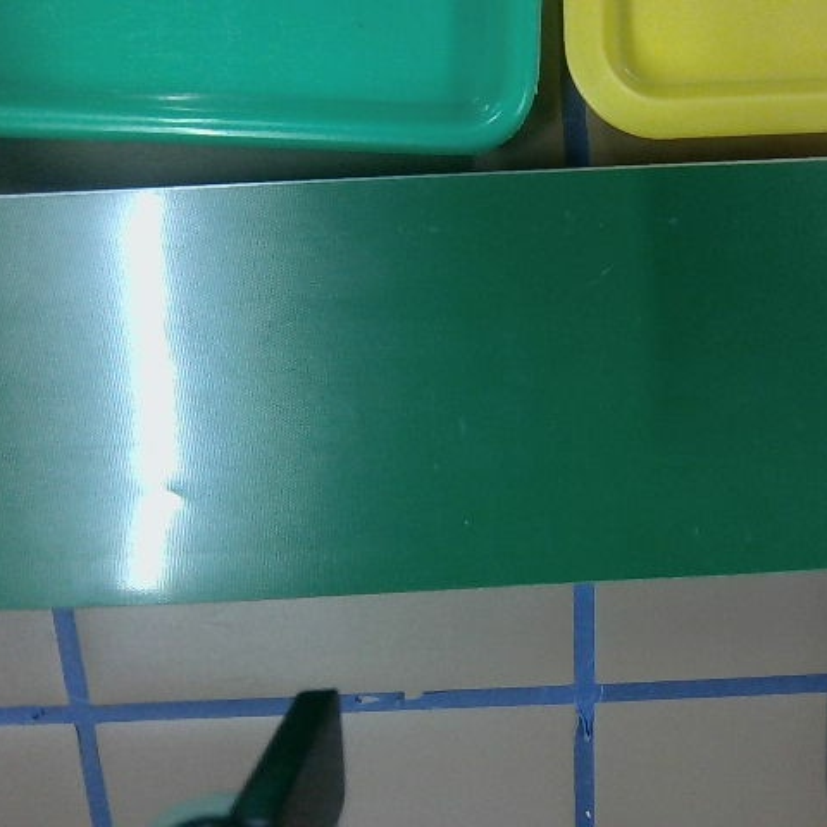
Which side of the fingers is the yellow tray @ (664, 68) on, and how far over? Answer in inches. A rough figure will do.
right: 2 inches

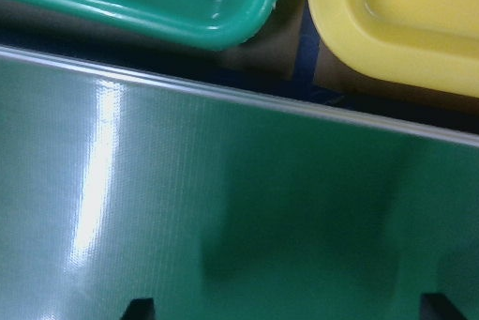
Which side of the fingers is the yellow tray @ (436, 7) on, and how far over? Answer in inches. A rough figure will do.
right: 3 inches

